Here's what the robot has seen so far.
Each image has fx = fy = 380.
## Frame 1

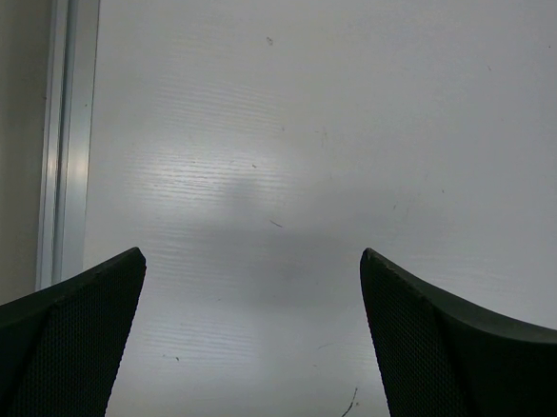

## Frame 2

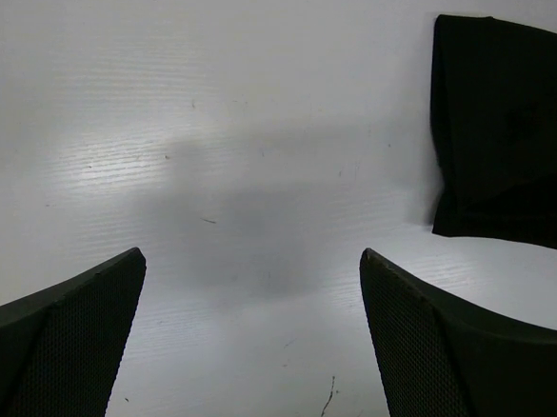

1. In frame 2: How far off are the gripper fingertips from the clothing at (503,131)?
29.6 cm
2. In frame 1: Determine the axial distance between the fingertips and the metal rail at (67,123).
19.4 cm
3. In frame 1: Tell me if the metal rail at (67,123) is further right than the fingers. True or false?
false
